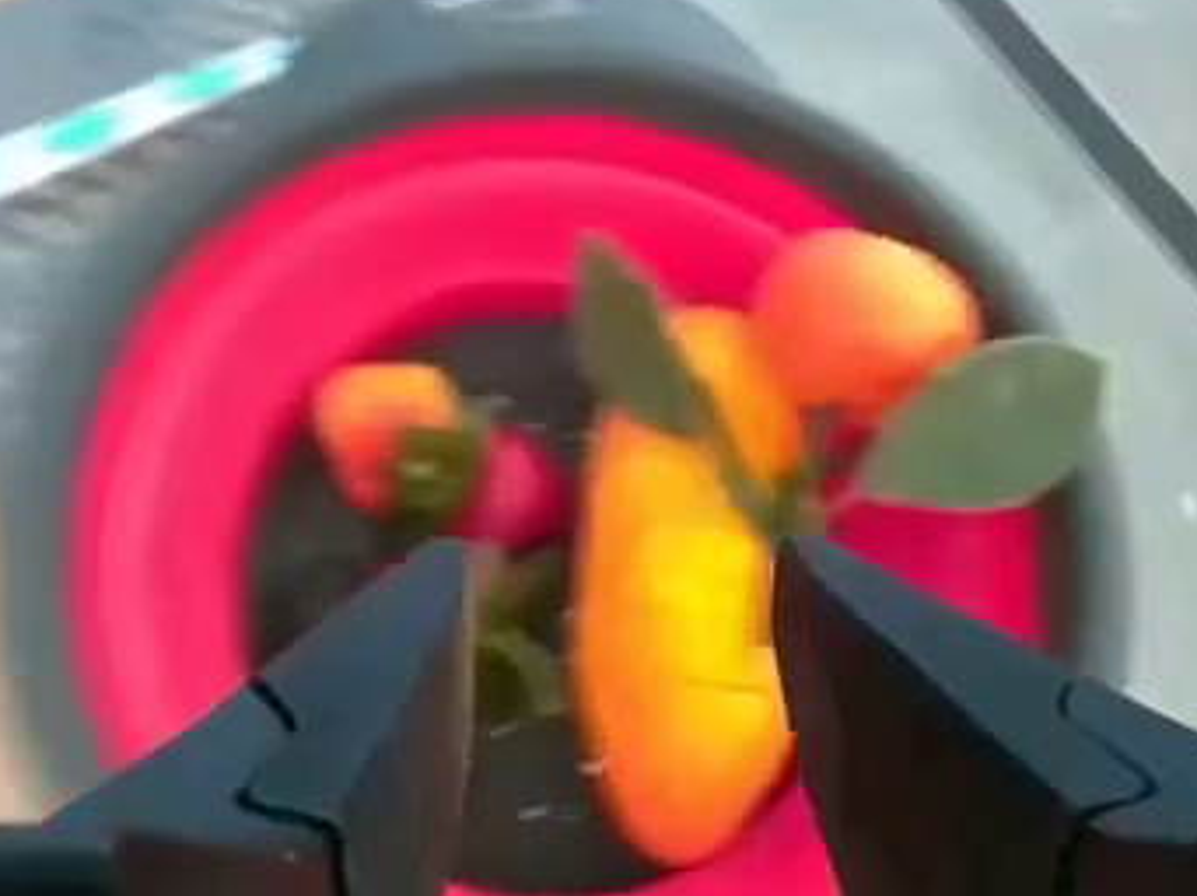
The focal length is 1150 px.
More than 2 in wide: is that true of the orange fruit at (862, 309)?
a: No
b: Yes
a
